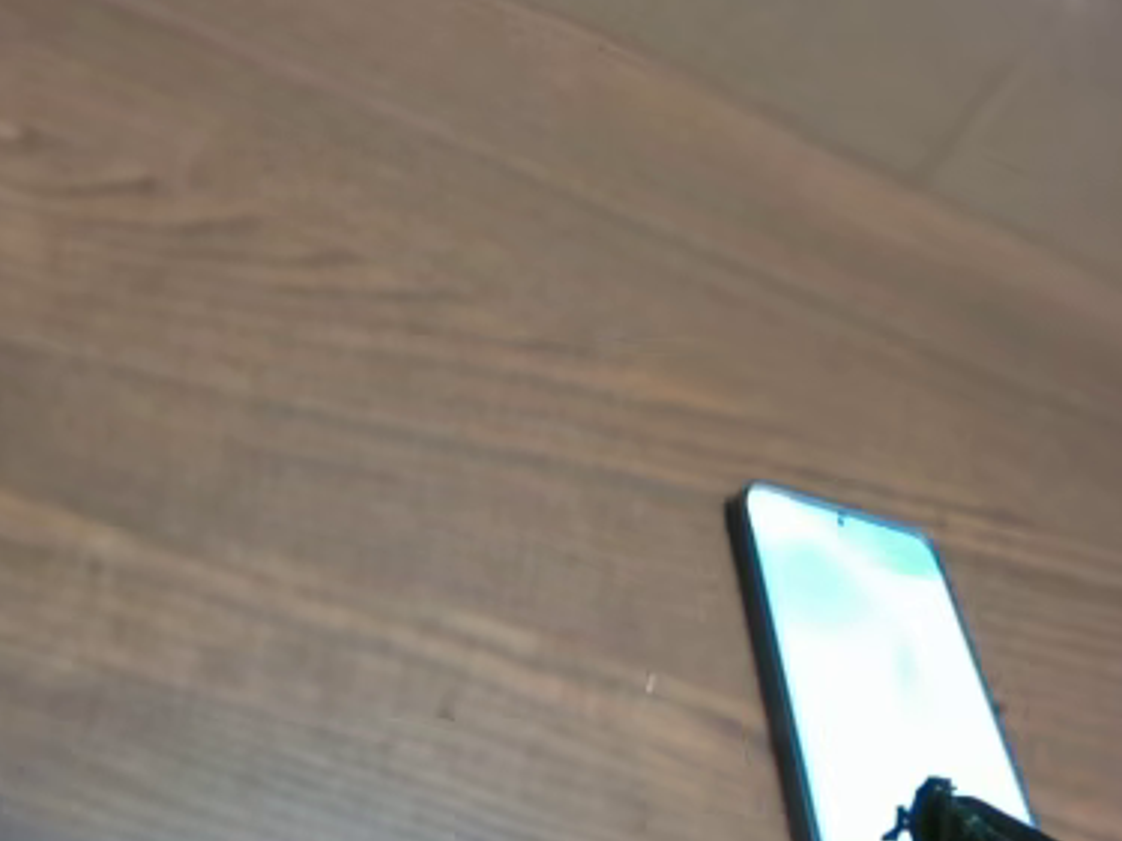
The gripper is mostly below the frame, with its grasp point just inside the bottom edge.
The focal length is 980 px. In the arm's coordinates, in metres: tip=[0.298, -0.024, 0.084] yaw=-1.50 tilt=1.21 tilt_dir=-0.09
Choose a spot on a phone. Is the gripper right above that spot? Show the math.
Phone: at (884, 725)
Spot straight below the gripper: below the picture
Offset right in the picture ≈ 0.162 m
Offset up in the picture ≈ 0.087 m
Picture right, in the arm's axes = (cos(yaw), sin(yaw)) = (cos(-1.50), sin(-1.50)) = (0.071, -0.997)
Picture up, in the arm's axes = (-sin(yaw), cos(yaw)) = (0.997, 0.071)
Move = offset right · picture right + offset up · picture up = 0.162 · (0.071, -0.997) + 0.087 · (0.997, 0.071) = (0.098, -0.155) m
Target = tip + move = (0.298, -0.024) + (0.098, -0.155) = (0.396, -0.179) m
Length of the move = √(0.098² + (-0.155)²) = 0.183 m
Lined up (within 0.02 m)? 0.183 ≥ 0.02, so no
